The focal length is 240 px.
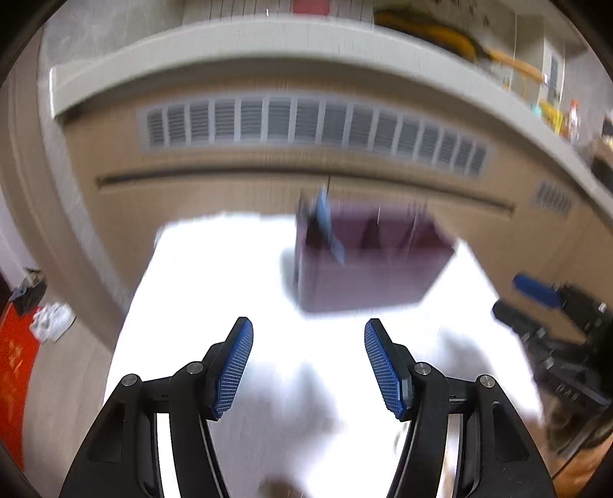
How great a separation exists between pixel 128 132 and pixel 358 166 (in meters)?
0.37

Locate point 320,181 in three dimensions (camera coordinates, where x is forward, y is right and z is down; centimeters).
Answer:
(34.6, 1.9, -11.8)

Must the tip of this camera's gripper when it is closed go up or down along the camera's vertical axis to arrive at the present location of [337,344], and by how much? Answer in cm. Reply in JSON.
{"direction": "down", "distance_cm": 5.9}

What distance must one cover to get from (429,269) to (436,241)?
0.218ft

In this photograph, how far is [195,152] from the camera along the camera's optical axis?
29.5 cm

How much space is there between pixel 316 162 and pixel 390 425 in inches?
13.43

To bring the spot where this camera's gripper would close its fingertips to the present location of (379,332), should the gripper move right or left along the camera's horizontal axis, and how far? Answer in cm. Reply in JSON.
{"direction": "right", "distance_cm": 3.4}

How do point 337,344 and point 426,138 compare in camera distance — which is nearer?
point 337,344

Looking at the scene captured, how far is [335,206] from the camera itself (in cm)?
25.8

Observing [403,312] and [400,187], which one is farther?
[400,187]

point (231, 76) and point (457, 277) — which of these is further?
point (457, 277)

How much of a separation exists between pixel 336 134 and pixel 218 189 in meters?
0.20

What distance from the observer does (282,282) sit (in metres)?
0.30

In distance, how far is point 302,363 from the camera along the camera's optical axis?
8.86 inches

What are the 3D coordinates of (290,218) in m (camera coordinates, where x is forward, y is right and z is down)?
(0.385, -0.028, -0.066)

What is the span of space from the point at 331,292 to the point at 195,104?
0.30 metres

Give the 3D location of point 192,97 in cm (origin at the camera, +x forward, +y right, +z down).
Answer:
(23.7, -15.6, -21.9)

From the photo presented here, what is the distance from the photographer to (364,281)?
0.773 feet

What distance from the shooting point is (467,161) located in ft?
1.01

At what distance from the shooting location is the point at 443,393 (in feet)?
0.20

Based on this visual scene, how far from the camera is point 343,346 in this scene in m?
0.24

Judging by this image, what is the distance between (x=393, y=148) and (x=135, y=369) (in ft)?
1.44

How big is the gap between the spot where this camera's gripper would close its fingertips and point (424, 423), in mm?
88

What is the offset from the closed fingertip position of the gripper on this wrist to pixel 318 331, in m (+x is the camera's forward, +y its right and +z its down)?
(0.125, 0.012, 0.046)

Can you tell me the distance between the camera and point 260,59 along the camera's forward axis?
0.698 feet
